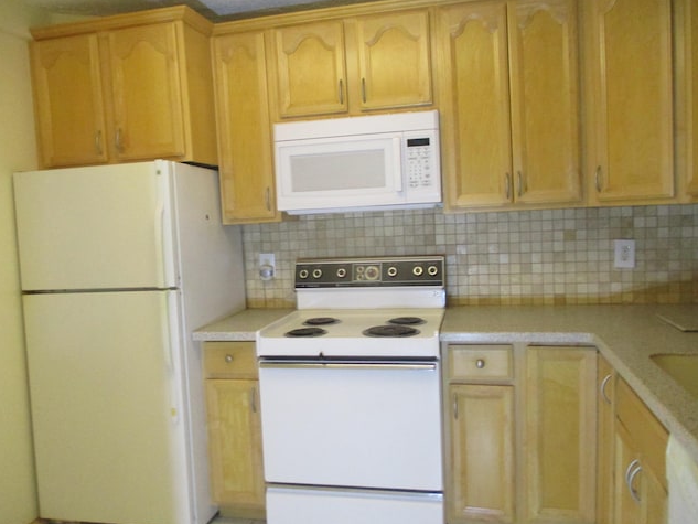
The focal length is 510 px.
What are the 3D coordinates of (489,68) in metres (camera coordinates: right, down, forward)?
(0.59, -0.81, 2.13)

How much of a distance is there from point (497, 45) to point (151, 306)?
1783 millimetres

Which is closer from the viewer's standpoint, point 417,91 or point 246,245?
point 417,91

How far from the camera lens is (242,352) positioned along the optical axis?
7.12 ft

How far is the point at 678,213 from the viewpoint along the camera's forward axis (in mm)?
2273

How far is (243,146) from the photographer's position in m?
2.37

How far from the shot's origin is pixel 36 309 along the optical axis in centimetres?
217

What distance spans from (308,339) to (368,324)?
347 mm

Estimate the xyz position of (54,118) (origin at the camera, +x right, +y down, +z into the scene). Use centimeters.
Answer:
(-135, -65, 232)

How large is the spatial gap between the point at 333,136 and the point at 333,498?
4.95ft

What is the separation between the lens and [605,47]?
6.63 feet

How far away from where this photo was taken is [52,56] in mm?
2293

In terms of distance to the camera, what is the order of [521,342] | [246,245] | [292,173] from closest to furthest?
[521,342], [292,173], [246,245]

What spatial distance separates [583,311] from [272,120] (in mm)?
1630

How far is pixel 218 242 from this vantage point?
244 centimetres

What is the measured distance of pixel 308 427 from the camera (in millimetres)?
2044

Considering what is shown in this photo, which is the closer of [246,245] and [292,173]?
[292,173]

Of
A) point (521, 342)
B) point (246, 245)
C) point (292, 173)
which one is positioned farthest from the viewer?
point (246, 245)

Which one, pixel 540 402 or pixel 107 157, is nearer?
pixel 540 402

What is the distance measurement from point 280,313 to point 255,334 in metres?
0.41

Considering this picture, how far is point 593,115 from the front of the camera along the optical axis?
206 cm

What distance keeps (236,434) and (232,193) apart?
1089mm

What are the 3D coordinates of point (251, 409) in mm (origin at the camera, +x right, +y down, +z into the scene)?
(-417, 635, 2180)
